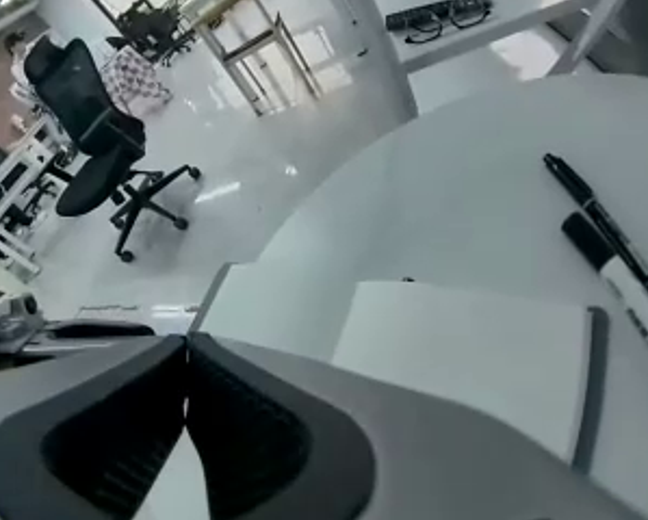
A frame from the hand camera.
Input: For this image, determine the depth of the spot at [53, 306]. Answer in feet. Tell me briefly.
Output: Seen from the camera, the spot at [53, 306] lies at a depth of 5.5 ft.
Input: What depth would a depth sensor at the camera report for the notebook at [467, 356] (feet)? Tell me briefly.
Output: Looking through the camera, the notebook at [467, 356] is about 0.6 ft away.
